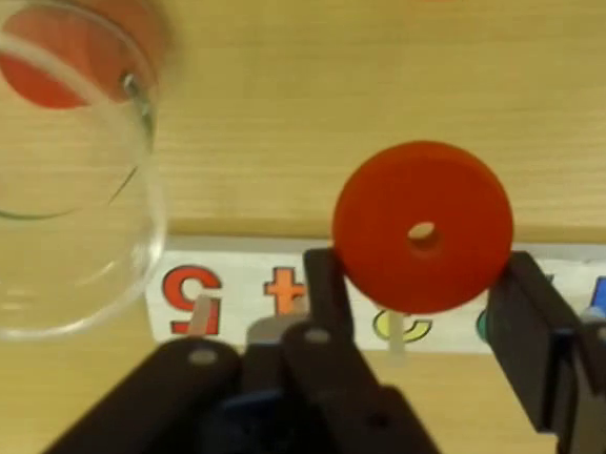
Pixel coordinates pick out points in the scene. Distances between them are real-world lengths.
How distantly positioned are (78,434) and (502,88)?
222 millimetres

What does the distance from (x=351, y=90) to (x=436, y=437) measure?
0.193 metres

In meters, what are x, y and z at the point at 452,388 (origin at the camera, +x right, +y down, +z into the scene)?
(0.071, 0.077, 0.372)

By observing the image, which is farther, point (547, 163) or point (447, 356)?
point (447, 356)

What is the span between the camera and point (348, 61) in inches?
10.98

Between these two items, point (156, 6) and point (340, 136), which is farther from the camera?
point (340, 136)

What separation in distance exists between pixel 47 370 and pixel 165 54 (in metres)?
0.193

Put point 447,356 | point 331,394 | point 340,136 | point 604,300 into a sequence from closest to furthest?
point 331,394 < point 340,136 < point 604,300 < point 447,356

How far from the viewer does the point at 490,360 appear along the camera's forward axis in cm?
36.1

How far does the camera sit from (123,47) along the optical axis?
0.773 feet

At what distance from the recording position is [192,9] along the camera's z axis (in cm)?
27.0

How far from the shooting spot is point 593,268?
1.036ft

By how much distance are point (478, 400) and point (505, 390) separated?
14 mm

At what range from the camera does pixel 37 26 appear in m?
0.226

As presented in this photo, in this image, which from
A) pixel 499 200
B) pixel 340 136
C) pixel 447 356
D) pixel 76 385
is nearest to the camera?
pixel 499 200

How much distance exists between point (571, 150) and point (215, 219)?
14.5 centimetres

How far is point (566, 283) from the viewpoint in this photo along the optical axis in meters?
0.322

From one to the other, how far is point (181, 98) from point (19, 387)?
7.84 inches

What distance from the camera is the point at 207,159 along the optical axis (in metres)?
0.309

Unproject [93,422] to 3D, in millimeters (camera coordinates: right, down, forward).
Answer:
(-28, 26, 104)

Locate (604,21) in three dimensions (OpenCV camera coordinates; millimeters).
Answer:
(103, -71, 265)

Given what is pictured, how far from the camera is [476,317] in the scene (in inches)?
13.21
